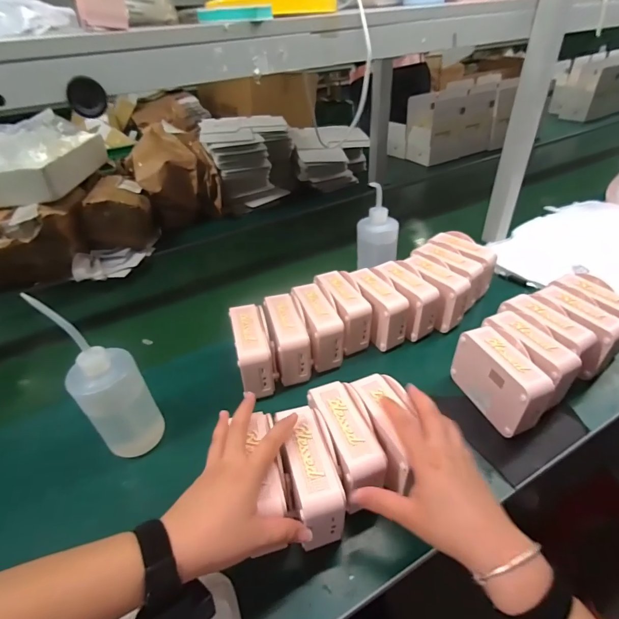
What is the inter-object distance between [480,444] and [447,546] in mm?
213

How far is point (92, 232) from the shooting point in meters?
0.887

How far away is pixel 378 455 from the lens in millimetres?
403

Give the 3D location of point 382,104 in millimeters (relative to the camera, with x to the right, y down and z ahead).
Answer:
(196, -556, 1031)

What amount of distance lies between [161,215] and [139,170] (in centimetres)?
11.9

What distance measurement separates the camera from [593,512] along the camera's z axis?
780mm

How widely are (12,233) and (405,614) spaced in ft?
3.284

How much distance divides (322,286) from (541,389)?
33.7 centimetres

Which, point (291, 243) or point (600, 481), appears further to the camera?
point (291, 243)

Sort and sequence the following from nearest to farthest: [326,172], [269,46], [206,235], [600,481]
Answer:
1. [269,46]
2. [600,481]
3. [206,235]
4. [326,172]

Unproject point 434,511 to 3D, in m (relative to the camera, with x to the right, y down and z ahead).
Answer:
(0.114, 0.184, 0.347)

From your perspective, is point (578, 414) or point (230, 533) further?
point (578, 414)

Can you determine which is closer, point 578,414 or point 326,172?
point 578,414

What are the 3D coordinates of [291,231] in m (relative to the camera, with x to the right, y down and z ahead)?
(-0.056, -0.240, 1.178)

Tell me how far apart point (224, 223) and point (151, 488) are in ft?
2.412

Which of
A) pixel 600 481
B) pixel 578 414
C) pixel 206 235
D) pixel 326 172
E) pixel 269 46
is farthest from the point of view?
pixel 326 172

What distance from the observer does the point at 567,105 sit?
1628 mm

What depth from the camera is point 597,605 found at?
0.785 m

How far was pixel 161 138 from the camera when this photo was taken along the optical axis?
40.78 inches

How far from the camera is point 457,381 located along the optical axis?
1.879 feet

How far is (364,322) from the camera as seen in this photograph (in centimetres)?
60.4

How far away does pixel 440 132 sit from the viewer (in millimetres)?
1244

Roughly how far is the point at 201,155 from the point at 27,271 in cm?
49.7
